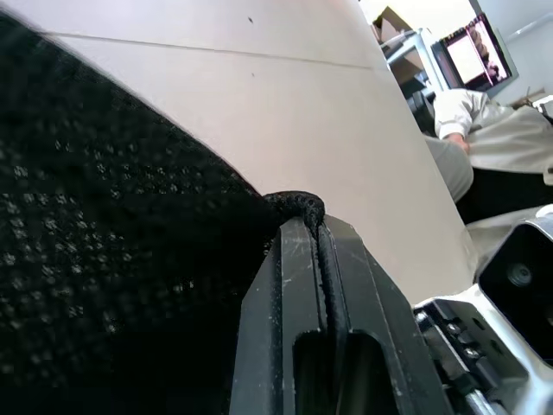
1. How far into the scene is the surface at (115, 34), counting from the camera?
approx. 21.3 centimeters
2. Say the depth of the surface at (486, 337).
approx. 12.9 centimeters
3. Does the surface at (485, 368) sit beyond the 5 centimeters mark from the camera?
yes
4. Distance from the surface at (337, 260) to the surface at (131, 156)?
approx. 6.5 centimeters
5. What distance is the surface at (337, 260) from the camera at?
approx. 6.6 centimeters
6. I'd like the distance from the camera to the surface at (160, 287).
approx. 9.9 centimeters
